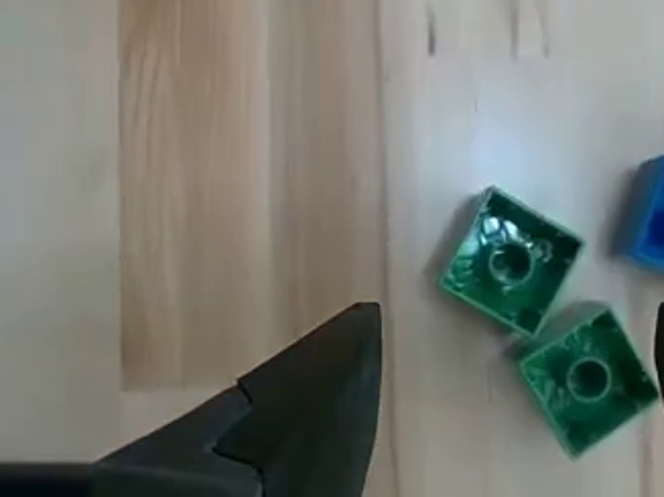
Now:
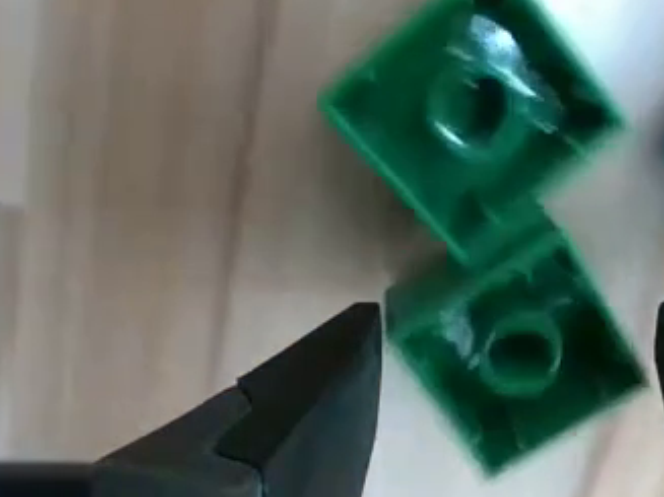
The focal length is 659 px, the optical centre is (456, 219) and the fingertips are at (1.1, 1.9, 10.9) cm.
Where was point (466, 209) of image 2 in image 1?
[527, 314]
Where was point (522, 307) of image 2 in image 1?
[581, 355]
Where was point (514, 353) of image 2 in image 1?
[584, 381]
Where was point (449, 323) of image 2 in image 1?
[531, 379]
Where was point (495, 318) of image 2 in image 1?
[568, 363]
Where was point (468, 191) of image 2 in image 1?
[523, 306]
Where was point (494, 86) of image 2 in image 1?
[515, 248]
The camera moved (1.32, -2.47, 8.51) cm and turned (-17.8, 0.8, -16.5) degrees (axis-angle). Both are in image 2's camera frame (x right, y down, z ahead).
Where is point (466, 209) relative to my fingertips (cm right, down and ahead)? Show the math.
In image 1: (527, 314)
Lens distortion: small
Without the rotation = (527, 314) rotated by (17.8, -0.8, 16.5) degrees = (517, 125)
Parallax in y = 125 - 209 = -84 px
Pixels from centre = 125 - 219 = -94 px
Depth = (focal length × move down - pixels from centre × move ahead) / parallax = (659 × (-2.47) - (-94) × 8.51) / (-84) = (-1627.73 - (-799.94)) / (-84) = -827.79 / (-84) = 9.9 cm
Right of the camera = (x - centre x) × depth / focal length = (466 - 456) × 9.9 / 659 = 0.2 cm
Down from the camera = (y - centre y) × depth / focal length = (209 - 219) × 9.9 / 659 = -0.2 cm
Offset = (right, down, depth) - fingertips = (0.2, -0.2, 9.9) - (1.1, 1.9, 10.9) = (-0.9, -2.1, -1.0) cm
Is that point where the fingertips would close? no
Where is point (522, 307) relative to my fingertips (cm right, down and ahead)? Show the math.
In image 1: (581, 355)
Lens distortion: small
Without the rotation = (581, 355) rotated by (17.8, -0.8, 16.5) degrees = (555, 179)
Parallax in y = 179 - 307 = -128 px
Pixels from centre = 179 - 219 = -40 px
Depth = (focal length × move down - pixels from centre × move ahead) / parallax = (659 × (-2.47) - (-40) × 8.51) / (-128) = (-1627.73 - (-340.4)) / (-128) = -1287.33 / (-128) = 10.1 cm
Right of the camera = (x - centre x) × depth / focal length = (522 - 456) × 10.1 / 659 = 1.0 cm
Down from the camera = (y - centre y) × depth / focal length = (307 - 219) × 10.1 / 659 = 1.3 cm
Offset = (right, down, depth) - fingertips = (1.0, 1.3, 10.1) - (1.1, 1.9, 10.9) = (-0.1, -0.6, -0.8) cm
Is that point where the fingertips would close? yes
